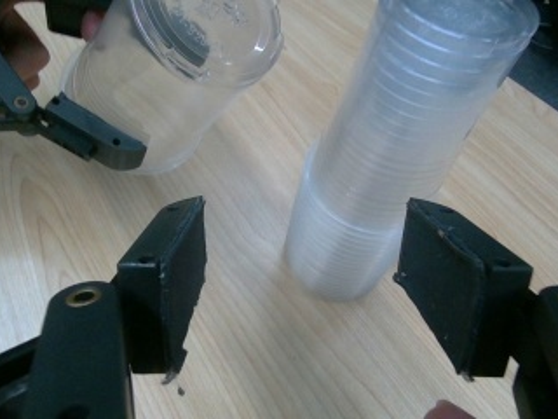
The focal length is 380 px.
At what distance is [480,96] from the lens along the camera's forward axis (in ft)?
0.431

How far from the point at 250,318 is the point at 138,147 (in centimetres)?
13.7

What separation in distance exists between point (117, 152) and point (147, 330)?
0.100 m

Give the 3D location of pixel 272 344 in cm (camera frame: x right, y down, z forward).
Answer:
(-0.4, 8.4, 23.6)

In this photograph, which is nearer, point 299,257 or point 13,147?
point 299,257

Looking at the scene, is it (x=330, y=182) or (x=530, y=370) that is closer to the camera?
(x=530, y=370)

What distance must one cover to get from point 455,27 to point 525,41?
22mm

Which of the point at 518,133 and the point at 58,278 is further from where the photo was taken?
the point at 518,133

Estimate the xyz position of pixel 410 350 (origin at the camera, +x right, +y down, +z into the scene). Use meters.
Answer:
(0.084, 0.090, 0.245)

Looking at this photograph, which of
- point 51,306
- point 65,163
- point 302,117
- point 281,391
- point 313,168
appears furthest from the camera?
point 302,117

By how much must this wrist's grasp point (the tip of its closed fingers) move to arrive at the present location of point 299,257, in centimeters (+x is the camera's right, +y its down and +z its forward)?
(0.7, 2.1, 12.3)

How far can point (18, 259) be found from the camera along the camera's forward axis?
24.4 centimetres

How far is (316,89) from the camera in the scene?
14.77 inches

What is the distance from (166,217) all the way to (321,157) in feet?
0.361

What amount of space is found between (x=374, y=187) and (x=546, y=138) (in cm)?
30.9

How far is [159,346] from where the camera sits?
7.4 cm

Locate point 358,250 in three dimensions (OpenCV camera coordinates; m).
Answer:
(0.041, 0.021, 0.197)

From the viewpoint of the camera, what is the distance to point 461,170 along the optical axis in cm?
34.0

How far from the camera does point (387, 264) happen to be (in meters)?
0.219

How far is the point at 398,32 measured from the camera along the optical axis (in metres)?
0.125

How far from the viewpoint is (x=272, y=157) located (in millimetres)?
320

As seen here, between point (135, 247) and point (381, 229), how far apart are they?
13.0cm

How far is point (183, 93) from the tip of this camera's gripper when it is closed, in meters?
0.061

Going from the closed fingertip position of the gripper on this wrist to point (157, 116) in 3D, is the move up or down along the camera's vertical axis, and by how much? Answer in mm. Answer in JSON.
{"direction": "up", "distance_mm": 44}

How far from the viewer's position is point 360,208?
175mm

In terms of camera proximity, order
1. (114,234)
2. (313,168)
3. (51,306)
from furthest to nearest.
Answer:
(114,234)
(313,168)
(51,306)

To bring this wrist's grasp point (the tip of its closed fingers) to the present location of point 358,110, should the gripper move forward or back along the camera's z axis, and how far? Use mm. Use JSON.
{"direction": "forward", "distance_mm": 39}
